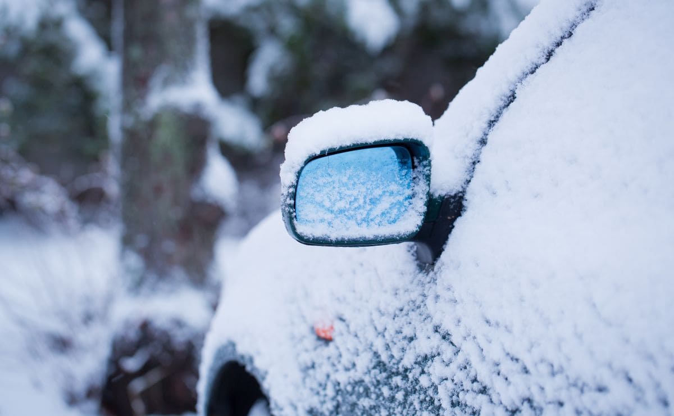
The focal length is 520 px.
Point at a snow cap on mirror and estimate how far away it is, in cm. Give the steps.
Location: (351, 131)
Edge pixels: (286, 149), (423, 112)
Size in pixels = sqrt((423 - 286)^2 + (149 - 112)^2) = 142 px
Real size: about 17.1 cm
Depth = focal length * real size / size in pixels = 520 * 17.1 / 142 = 62.6 cm
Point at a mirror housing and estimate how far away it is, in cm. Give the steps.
Location: (353, 181)
Edge pixels: (286, 152), (459, 213)
Size in pixels = sqrt((459 - 286)^2 + (213 - 152)^2) = 183 px
Real size: about 22.6 cm
Depth = focal length * real size / size in pixels = 520 * 22.6 / 183 = 64.2 cm
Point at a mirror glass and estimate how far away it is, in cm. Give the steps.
Location: (359, 195)
Edge pixels: (296, 202), (425, 190)
Size in pixels = sqrt((425 - 296)^2 + (202 - 190)^2) = 130 px
Real size: about 16.2 cm
Depth = focal length * real size / size in pixels = 520 * 16.2 / 130 = 64.8 cm
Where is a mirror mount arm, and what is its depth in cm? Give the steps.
Location: (437, 227)
Edge pixels: (420, 264), (455, 193)
Size in pixels = sqrt((455 - 420)^2 + (264 - 193)^2) = 79 px
Real size: about 10.1 cm
Depth = focal length * real size / size in pixels = 520 * 10.1 / 79 = 66.5 cm
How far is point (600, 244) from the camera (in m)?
0.506
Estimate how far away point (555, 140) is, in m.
0.583
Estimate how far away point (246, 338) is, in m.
0.919
